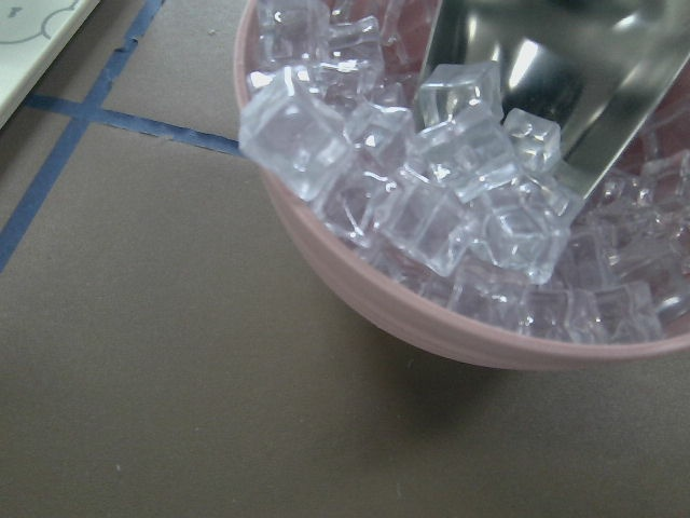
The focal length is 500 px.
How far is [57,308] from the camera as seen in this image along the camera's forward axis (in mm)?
213

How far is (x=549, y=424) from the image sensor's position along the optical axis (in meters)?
0.217

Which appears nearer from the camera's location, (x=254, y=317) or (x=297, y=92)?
(x=297, y=92)

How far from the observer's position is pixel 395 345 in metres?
0.224

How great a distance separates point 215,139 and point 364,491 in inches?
7.24

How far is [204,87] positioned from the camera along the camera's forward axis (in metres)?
0.278

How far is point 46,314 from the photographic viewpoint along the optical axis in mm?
211

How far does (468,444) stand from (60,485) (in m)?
0.158

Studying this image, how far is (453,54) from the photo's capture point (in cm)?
18.3

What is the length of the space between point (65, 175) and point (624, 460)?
0.287 meters

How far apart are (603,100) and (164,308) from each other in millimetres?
190

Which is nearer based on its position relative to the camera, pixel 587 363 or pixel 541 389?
pixel 587 363

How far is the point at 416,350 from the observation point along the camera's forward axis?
0.225 metres

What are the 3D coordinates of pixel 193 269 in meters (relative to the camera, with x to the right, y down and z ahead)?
(-0.069, 0.003, 0.229)

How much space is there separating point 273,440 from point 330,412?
0.025 metres

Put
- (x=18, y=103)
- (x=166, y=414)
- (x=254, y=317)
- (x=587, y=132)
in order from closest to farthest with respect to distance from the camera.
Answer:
(x=587, y=132), (x=166, y=414), (x=254, y=317), (x=18, y=103)

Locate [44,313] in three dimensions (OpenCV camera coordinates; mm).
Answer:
(-127, 22, 211)

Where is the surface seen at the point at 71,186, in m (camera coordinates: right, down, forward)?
(-0.131, -0.036, 0.240)

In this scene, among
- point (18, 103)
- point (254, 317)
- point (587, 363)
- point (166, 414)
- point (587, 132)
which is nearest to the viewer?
point (587, 363)

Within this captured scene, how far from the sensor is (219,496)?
0.189m

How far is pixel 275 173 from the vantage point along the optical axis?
0.470 feet

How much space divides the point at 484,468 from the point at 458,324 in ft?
0.350

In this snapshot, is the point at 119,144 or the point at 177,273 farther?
the point at 119,144
